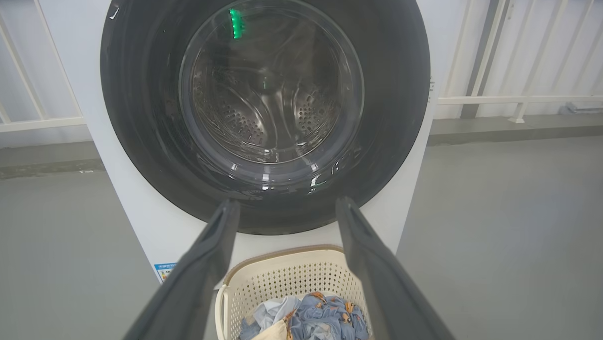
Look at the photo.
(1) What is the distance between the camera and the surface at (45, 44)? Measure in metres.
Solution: About 0.86 metres.
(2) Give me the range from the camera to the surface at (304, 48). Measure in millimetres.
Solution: About 382 millimetres.
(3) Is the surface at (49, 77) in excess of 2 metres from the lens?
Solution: No.
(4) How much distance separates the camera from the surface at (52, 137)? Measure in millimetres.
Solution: About 1098 millimetres.
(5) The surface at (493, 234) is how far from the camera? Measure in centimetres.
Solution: About 76 centimetres.
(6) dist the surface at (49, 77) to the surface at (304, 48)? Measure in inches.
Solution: About 47 inches.
